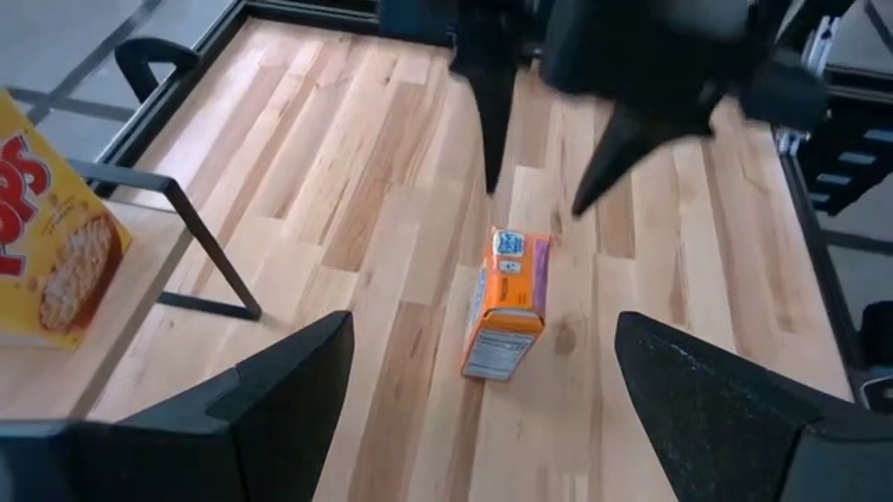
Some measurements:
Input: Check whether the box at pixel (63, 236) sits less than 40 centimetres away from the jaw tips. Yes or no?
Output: Yes
